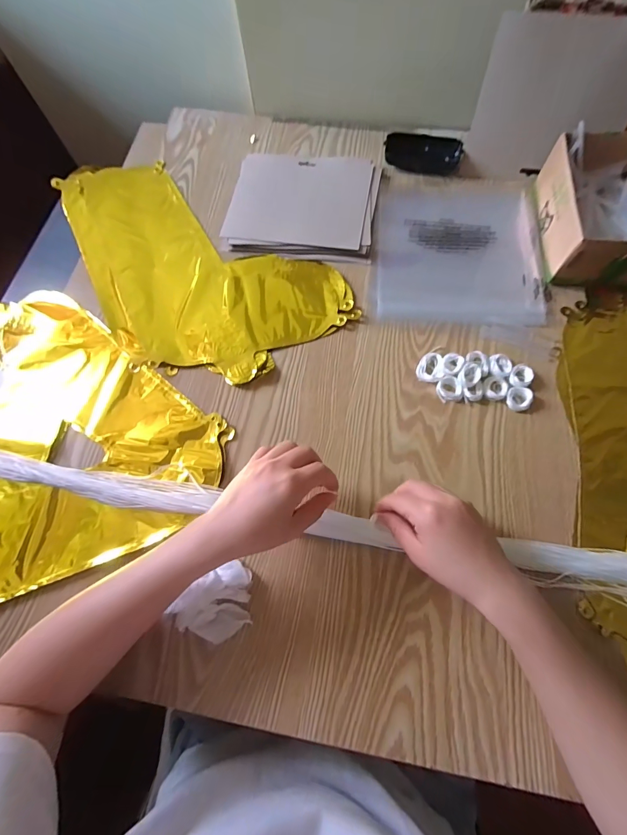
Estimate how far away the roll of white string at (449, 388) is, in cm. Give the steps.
Endpoints: (435, 388), (462, 388)
Real size: about 3.0 cm
Apparent size = 462 - 435 = 27 px
Focal length: about 370 px
Distance from the camera = focal length * real size / apparent size = 370 * 3.0 / 27 = 41.1 cm
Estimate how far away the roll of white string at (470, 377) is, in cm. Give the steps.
Endpoints: (470, 362), (470, 388)
Real size: about 2.9 cm
Apparent size = 388 - 362 = 26 px
Distance from the camera = focal length * real size / apparent size = 370 * 2.9 / 26 = 41.3 cm
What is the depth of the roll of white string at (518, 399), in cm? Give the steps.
Endpoints: (505, 399), (533, 399)
Real size: about 3.1 cm
Apparent size = 533 - 505 = 28 px
Distance from the camera = focal length * real size / apparent size = 370 * 3.1 / 28 = 41.0 cm
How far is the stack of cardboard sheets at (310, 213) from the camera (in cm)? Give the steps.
Endpoints: (228, 207), (375, 207)
Real size: about 20.9 cm
Apparent size = 375 - 228 = 147 px
Distance from the camera = focal length * real size / apparent size = 370 * 20.9 / 147 = 52.6 cm
